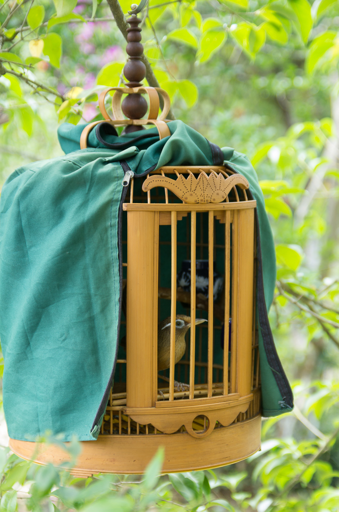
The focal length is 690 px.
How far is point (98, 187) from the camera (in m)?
0.89
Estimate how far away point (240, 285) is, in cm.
95.4
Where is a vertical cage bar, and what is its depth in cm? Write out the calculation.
Position in the image: (141, 307)
Edges: (141, 406), (143, 211)
Size in pixels = √((143 - 141)² + (406 - 211)²) = 195 px
Physical size ≈ 24.8 cm
Depth = focal length · physical size / size in pixels = 690 · 24.8 / 195 = 87.8 cm
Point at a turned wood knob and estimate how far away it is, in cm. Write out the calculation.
Position in the image: (134, 76)
Edges: (133, 131), (134, 14)
Size in pixels = √((134 - 133)² + (131 - 14)²) = 117 px
Physical size ≈ 17.3 cm
Depth = focal length · physical size / size in pixels = 690 · 17.3 / 117 = 102.0 cm
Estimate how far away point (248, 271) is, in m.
0.96
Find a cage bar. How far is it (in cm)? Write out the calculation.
Position in the image: (172, 304)
Edges: (172, 400), (173, 211)
Size in pixels = √((173 - 172)² + (400 - 211)²) = 189 px
Physical size ≈ 24.2 cm
Depth = focal length · physical size / size in pixels = 690 · 24.2 / 189 = 88.3 cm
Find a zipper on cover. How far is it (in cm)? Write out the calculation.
Position in the image: (119, 318)
Edges: (94, 433), (127, 165)
Size in pixels = √((127 - 94)² + (433 - 165)²) = 270 px
Physical size ≈ 33.0 cm
Depth = focal length · physical size / size in pixels = 690 · 33.0 / 270 = 84.3 cm
